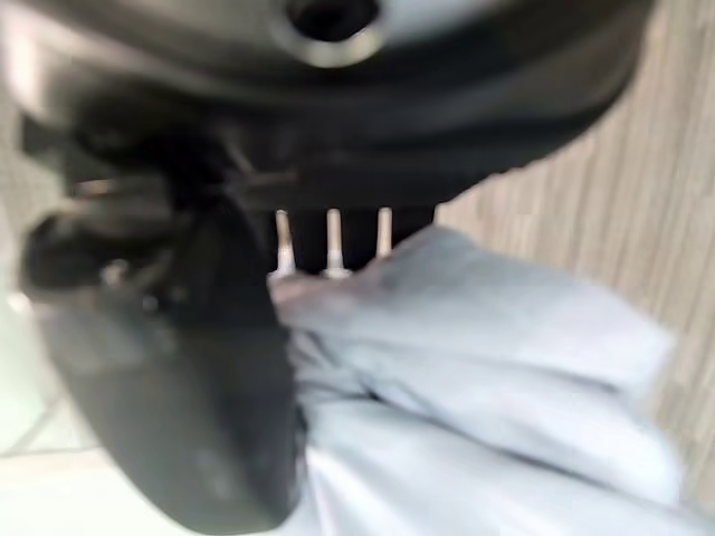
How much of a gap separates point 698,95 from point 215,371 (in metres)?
0.99

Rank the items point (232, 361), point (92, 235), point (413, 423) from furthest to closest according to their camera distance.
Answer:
point (413, 423), point (232, 361), point (92, 235)

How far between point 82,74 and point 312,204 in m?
0.05

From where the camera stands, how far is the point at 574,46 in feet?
0.19

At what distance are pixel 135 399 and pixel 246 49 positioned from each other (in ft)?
0.23

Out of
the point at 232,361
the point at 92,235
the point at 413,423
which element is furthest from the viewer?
the point at 413,423

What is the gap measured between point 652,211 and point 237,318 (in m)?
0.99

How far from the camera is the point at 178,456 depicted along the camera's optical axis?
81 millimetres

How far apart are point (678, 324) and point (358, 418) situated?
923 mm

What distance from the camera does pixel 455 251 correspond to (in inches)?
5.16

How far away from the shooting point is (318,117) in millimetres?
62

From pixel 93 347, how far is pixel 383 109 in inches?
2.70

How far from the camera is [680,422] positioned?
708mm

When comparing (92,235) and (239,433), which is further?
(239,433)

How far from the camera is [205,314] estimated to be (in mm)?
66

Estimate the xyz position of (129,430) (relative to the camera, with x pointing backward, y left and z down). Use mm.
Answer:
(-77, 51, 34)

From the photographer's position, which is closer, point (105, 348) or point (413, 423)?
point (105, 348)

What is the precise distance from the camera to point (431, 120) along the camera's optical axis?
6.3cm

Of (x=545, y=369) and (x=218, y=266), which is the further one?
(x=545, y=369)

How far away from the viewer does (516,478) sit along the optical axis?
0.09m

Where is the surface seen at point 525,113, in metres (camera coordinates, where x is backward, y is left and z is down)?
(-0.072, -0.036, -0.035)

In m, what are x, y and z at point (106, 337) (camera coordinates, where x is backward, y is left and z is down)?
(-0.061, 0.045, 0.011)

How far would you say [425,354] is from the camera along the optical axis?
0.358 feet
